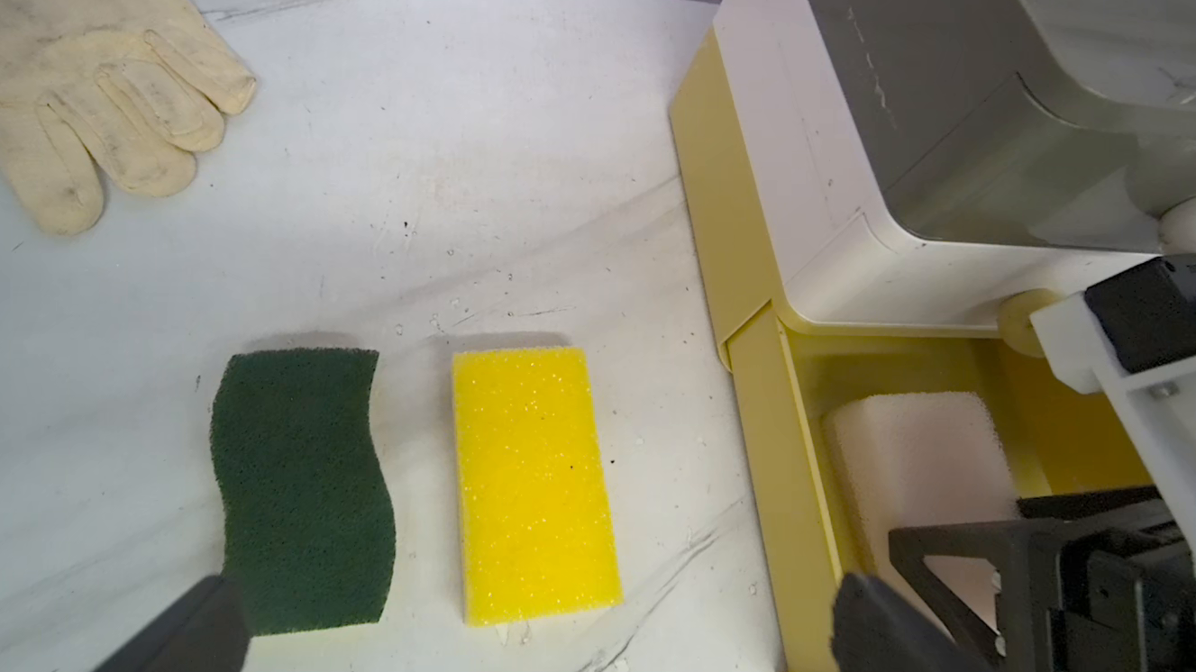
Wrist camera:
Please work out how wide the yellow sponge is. 0.070 m
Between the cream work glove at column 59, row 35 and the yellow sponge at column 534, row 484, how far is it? 0.361 m
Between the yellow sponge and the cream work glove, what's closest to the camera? the yellow sponge
